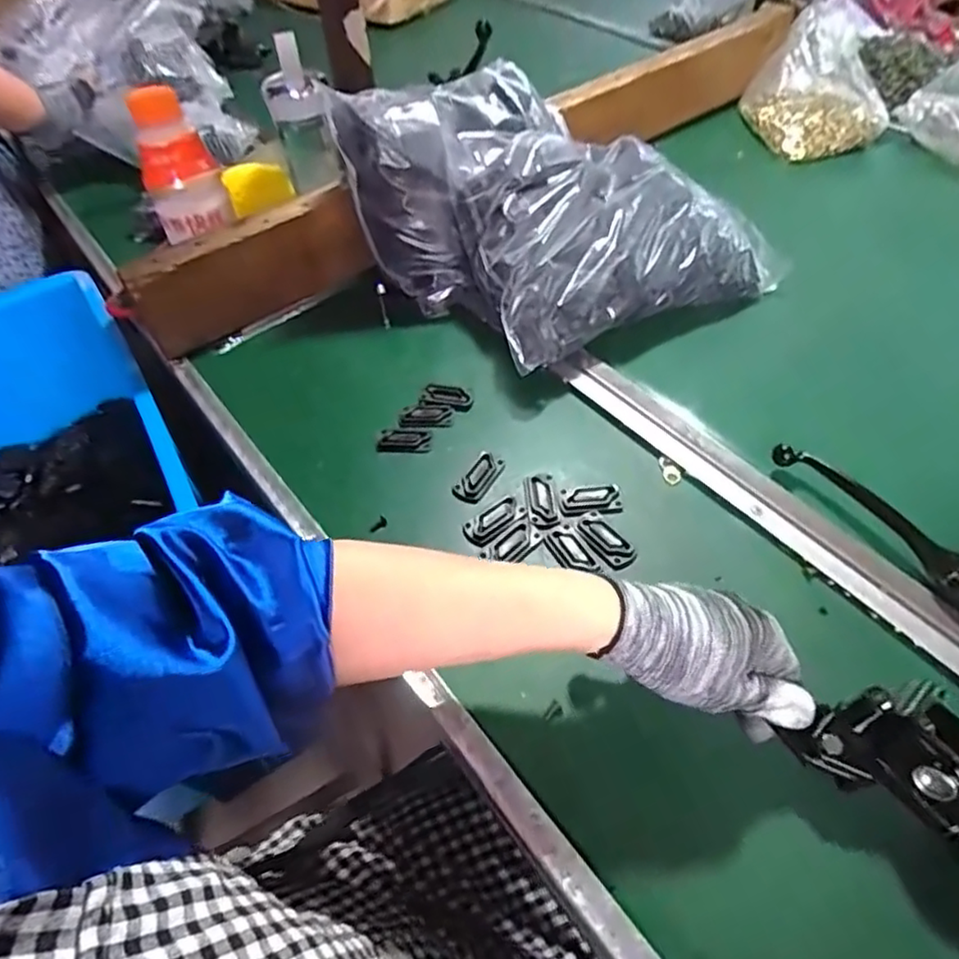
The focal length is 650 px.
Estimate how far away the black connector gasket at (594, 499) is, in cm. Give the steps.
Endpoints: (559, 503), (619, 497)
Actual span: about 4.6 cm
Apparent span = sqrt((619 - 559)^2 + (503 - 497)^2) = 60 px
Distance from the camera = focal length * actual span / apparent span = 650 * 4.6 / 60 = 49.8 cm
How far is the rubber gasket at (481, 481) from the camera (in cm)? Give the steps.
Endpoints: (496, 458), (460, 501)
Actual span: about 4.4 cm
Apparent span = sqrt((496 - 460)^2 + (501 - 458)^2) = 56 px
Distance from the camera = focal length * actual span / apparent span = 650 * 4.4 / 56 = 51.1 cm
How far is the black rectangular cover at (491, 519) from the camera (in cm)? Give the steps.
Endpoints: (465, 538), (525, 507)
Actual span: about 5.0 cm
Apparent span = sqrt((525 - 465)^2 + (538 - 507)^2) = 68 px
Distance from the camera = focal length * actual span / apparent span = 650 * 5.0 / 68 = 47.8 cm
